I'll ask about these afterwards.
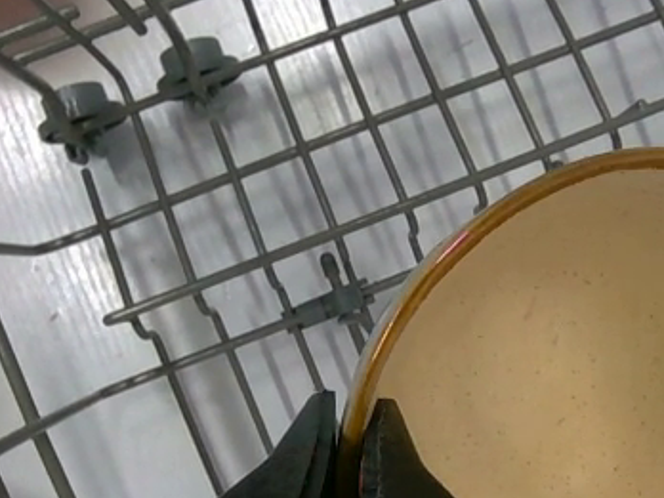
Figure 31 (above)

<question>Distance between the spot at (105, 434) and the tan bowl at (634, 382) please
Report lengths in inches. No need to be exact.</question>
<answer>10 in</answer>
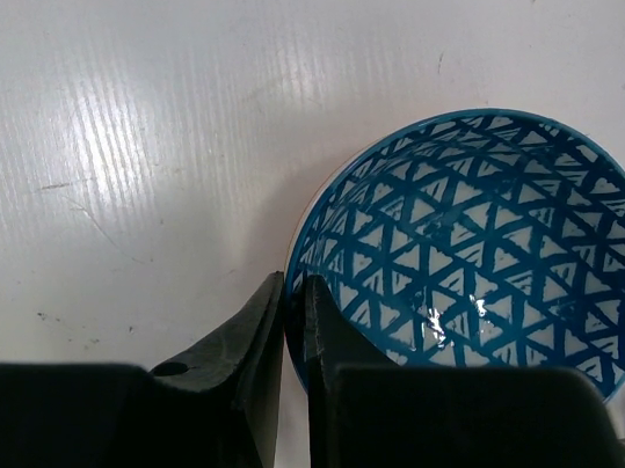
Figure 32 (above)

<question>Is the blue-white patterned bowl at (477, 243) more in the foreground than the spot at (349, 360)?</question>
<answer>No</answer>
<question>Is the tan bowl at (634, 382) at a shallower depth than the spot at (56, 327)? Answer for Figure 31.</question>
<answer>Yes</answer>
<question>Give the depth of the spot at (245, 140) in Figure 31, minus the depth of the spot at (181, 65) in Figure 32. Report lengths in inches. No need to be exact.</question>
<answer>6 in</answer>
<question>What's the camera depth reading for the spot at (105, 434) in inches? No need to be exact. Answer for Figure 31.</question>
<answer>13 in</answer>
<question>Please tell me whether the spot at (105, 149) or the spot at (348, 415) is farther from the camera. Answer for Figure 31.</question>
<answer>The spot at (105, 149)</answer>
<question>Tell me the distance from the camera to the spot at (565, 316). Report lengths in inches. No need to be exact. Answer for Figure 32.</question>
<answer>7 in</answer>
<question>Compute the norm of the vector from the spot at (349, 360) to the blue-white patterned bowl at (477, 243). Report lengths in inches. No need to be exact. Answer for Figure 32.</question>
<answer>5 in</answer>
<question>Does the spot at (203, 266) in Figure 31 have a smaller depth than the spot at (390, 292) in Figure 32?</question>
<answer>No</answer>
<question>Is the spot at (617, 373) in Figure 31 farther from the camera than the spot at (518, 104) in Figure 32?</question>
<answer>No</answer>
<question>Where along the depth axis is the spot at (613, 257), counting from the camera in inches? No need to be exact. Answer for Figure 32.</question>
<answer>7 in</answer>
